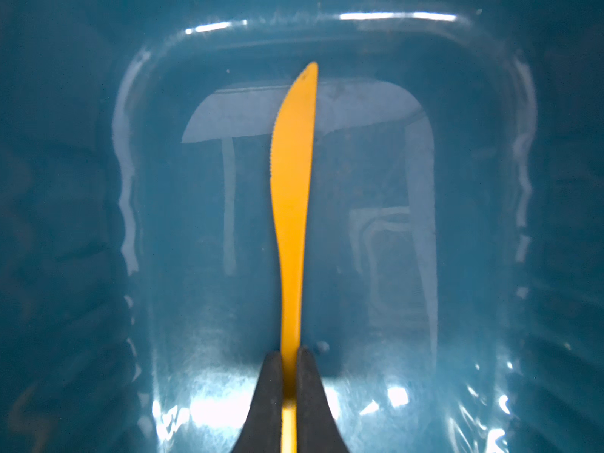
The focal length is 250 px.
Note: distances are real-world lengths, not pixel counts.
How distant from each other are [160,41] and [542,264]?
13.5 centimetres

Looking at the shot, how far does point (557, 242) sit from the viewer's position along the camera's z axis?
0.084 meters

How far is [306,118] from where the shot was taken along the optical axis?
8.1 centimetres

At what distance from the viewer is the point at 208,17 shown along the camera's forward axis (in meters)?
0.072

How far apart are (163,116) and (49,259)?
0.049 meters

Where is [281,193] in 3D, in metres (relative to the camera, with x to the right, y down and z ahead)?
(-0.007, -0.010, 0.084)

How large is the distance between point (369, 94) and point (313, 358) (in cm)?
8.4

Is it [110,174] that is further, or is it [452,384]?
[452,384]

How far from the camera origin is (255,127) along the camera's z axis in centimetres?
8.3

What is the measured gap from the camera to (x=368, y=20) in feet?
0.255

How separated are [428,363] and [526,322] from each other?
3.5 cm

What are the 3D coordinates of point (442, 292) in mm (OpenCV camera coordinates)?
(49, 22, 94)

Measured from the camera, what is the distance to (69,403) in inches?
2.61

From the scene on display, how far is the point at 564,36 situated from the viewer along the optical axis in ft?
0.232

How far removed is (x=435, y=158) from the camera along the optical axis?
0.287 ft

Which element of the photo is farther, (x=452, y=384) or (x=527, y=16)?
(x=452, y=384)
